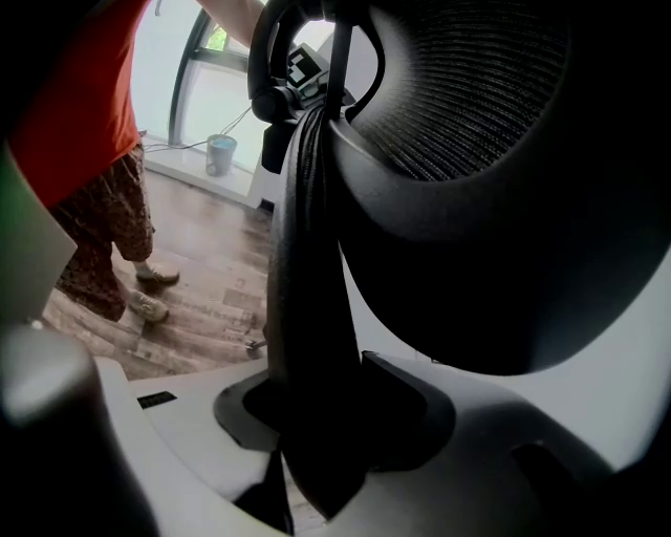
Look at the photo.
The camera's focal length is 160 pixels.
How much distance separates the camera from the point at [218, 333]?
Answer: 68.3 cm
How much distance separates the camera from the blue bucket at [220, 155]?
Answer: 86.4 cm
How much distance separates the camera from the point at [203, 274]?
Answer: 76.4 cm
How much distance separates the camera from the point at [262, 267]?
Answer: 101.9 cm
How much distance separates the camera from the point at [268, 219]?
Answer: 124.7 cm
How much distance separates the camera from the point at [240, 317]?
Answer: 79.2 cm
